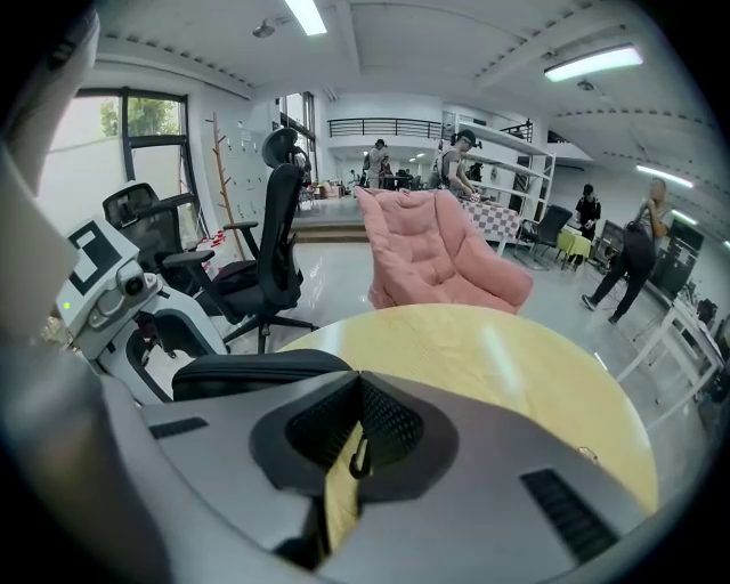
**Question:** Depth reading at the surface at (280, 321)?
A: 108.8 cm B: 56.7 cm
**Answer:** A

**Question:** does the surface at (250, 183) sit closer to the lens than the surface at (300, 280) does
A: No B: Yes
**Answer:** A

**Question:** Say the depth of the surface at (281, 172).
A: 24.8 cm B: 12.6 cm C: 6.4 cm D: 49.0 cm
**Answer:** D

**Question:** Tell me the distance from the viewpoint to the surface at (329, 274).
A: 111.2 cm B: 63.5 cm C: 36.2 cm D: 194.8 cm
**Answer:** D

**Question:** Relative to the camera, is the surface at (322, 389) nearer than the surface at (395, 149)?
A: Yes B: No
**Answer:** A

